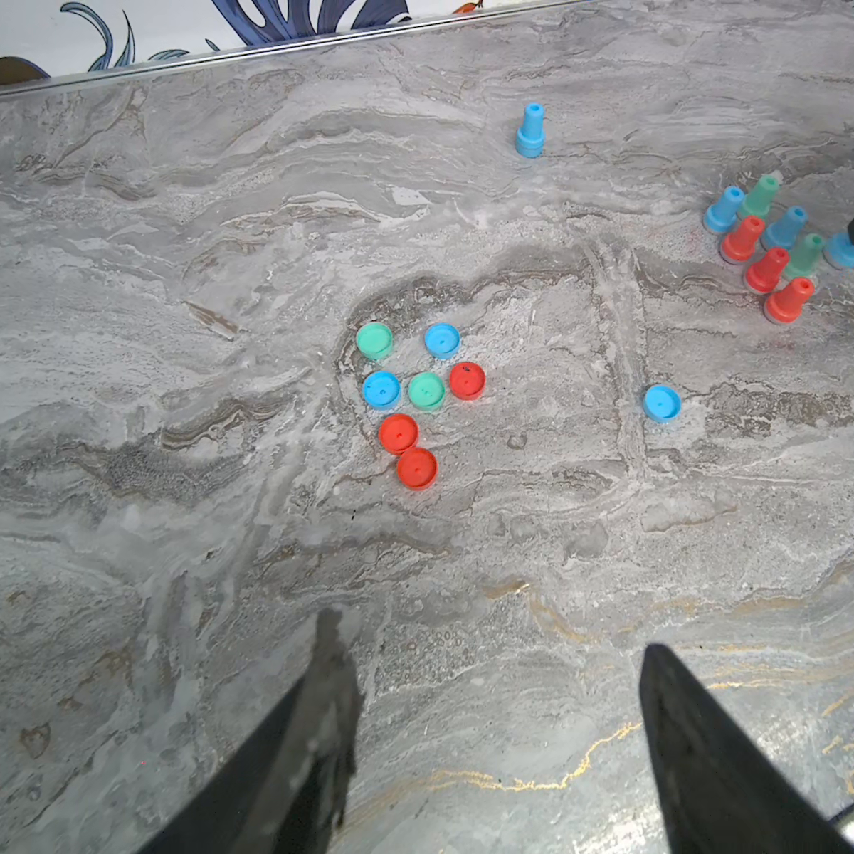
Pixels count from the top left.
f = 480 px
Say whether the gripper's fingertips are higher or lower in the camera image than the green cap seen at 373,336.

Lower.

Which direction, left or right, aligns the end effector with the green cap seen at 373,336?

Left.

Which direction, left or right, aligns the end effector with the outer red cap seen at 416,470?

Left.

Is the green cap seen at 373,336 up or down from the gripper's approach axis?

Down.

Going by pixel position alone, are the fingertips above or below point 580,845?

Above.

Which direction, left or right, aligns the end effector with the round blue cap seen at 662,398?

Right.

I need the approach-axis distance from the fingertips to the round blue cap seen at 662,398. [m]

0.255 m.

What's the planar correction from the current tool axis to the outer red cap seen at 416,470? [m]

0.054 m left, 0.093 m down.

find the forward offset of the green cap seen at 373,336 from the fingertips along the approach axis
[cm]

27.7 cm.

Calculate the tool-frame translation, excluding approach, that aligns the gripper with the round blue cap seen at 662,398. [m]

0.122 m right, 0.070 m down.

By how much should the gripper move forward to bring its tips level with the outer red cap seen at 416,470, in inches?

8.0 in.

